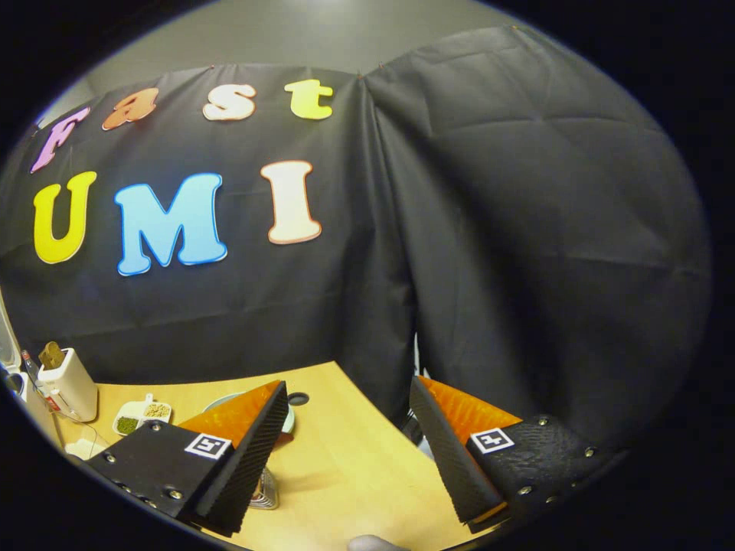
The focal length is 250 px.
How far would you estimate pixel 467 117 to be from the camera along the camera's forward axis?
523 mm

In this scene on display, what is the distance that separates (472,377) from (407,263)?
16.62 inches

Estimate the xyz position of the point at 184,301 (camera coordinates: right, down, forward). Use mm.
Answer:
(-501, 78, 539)

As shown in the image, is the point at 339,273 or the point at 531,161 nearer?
the point at 531,161

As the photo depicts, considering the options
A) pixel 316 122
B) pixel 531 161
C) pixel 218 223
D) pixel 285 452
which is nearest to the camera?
pixel 285 452

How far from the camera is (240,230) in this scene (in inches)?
24.42

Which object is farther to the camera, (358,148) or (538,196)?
(358,148)

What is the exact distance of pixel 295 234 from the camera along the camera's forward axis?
2.307 ft

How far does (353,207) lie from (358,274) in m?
0.247

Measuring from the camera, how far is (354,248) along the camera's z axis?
772 mm

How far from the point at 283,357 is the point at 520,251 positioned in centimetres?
72.7

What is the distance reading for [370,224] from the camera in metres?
0.792

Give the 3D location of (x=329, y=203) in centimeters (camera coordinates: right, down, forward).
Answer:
(-11.8, -26.5, 75.8)

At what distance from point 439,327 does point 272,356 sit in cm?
49.5

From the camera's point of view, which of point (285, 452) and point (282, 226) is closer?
point (285, 452)

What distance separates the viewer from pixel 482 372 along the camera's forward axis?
0.567 meters

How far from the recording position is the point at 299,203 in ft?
2.319

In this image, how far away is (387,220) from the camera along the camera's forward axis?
30.55 inches

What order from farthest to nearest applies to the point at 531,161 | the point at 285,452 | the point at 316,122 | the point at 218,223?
the point at 316,122
the point at 218,223
the point at 531,161
the point at 285,452

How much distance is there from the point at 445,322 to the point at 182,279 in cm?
73.8

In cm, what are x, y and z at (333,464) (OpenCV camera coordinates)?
(-4.3, 33.0, 27.0)

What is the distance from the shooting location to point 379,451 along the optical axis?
11.70 inches

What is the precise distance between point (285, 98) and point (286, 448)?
116.1 cm
